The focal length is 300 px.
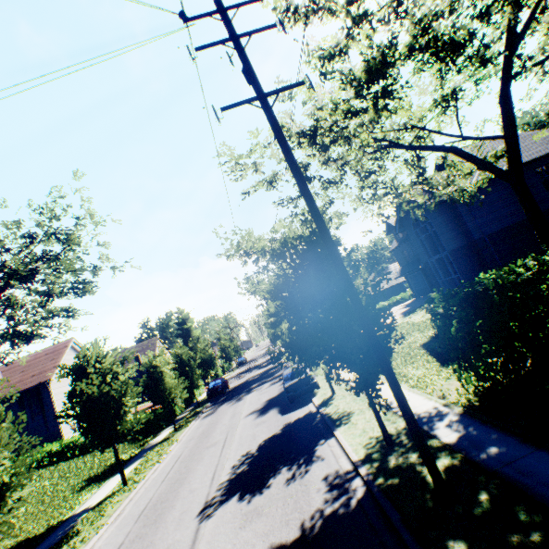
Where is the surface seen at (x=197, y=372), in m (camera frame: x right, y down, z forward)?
(-7.76, 9.99, 30.09)

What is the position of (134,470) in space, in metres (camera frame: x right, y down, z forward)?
(-7.64, 10.76, 16.23)

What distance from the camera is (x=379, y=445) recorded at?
8164 mm

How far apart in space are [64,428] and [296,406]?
91.2ft

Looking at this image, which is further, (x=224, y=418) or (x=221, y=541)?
(x=224, y=418)

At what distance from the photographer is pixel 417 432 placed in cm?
548

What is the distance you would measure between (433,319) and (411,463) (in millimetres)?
4275

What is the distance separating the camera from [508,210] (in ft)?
62.5

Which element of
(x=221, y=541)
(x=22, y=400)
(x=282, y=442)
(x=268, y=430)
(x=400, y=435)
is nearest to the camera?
(x=221, y=541)

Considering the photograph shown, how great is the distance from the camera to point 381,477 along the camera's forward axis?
22.2 ft

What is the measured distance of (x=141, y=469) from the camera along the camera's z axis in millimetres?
15664

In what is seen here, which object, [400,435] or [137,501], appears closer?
[400,435]

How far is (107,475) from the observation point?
17478mm

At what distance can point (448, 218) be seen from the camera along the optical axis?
63.8 ft

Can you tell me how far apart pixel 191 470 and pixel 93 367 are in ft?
23.9

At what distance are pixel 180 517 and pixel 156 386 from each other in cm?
1341

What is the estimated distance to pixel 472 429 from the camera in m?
7.12

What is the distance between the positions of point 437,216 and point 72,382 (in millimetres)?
23457

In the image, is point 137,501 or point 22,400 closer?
point 137,501

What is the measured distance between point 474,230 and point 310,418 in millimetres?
15610

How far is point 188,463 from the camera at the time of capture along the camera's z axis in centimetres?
1401

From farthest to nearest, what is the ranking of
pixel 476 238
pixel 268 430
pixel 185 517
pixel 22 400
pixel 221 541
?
1. pixel 22 400
2. pixel 476 238
3. pixel 268 430
4. pixel 185 517
5. pixel 221 541

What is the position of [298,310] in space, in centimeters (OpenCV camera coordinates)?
(68, 102, 830)
